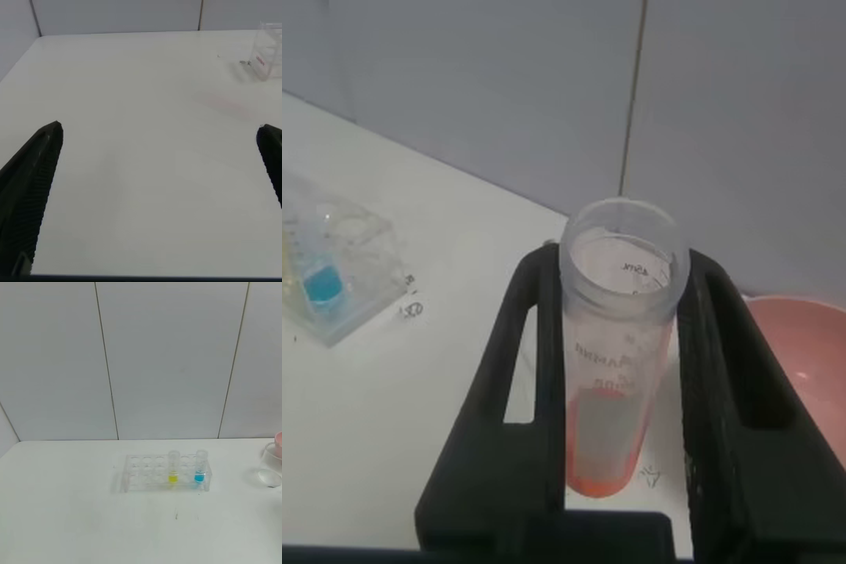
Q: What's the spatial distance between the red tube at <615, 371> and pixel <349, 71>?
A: 0.635 m
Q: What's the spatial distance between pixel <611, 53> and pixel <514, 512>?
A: 0.411 m
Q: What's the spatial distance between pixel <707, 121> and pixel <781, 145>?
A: 0.059 m
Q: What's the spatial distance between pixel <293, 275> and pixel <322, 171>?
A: 0.218 m
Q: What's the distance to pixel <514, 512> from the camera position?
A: 0.066 m
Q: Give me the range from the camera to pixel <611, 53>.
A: 0.413 m
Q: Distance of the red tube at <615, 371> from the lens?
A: 0.123 m
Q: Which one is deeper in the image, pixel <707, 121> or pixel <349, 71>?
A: Pixel <349, 71>
